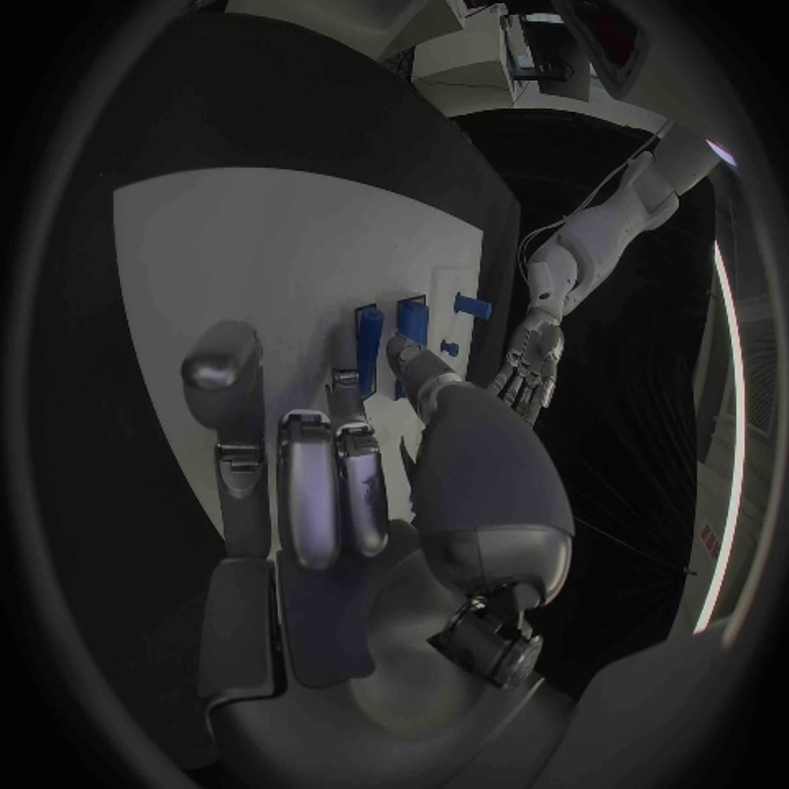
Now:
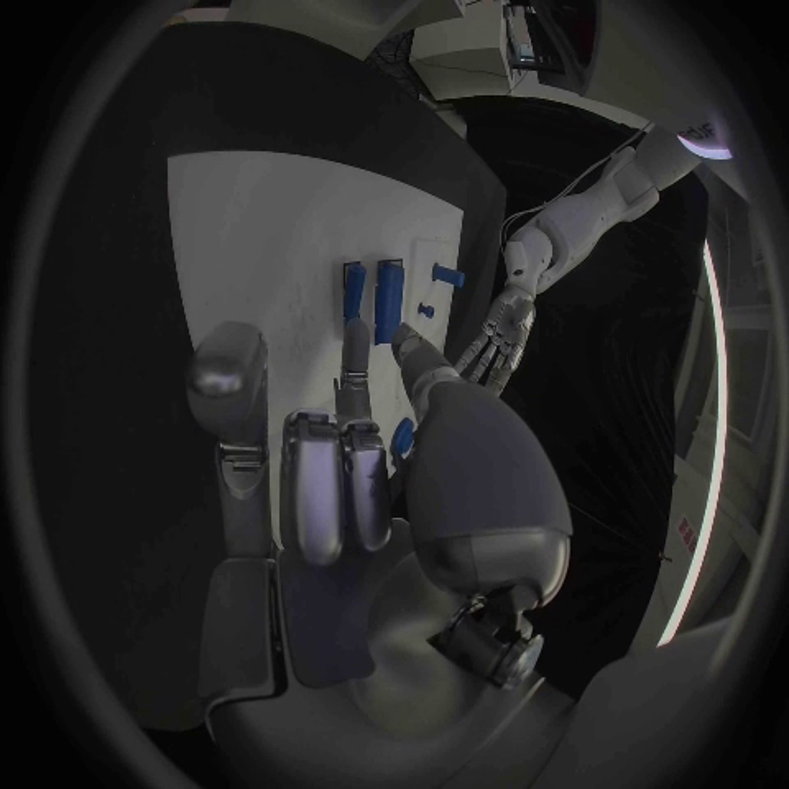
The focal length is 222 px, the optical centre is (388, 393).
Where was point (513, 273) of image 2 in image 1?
[539, 297]
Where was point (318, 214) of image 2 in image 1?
[320, 245]
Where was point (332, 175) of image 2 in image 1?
[337, 194]
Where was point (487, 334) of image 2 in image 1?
[512, 365]
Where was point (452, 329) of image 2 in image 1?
[472, 360]
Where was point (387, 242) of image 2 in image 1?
[405, 274]
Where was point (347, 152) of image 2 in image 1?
[355, 165]
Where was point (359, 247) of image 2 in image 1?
[373, 284]
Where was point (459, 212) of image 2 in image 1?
[478, 233]
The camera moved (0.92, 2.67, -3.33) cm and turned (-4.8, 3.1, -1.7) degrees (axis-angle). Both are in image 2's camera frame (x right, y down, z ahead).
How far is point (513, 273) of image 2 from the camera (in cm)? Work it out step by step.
Same point in image 1: (539, 297)
Lens distortion: too large to triangulate
Depth by eye ≈ 33.2 cm
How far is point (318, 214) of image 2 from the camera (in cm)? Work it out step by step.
Same point in image 1: (320, 245)
Lens distortion: too large to triangulate
Depth by eye ≈ 14.0 cm
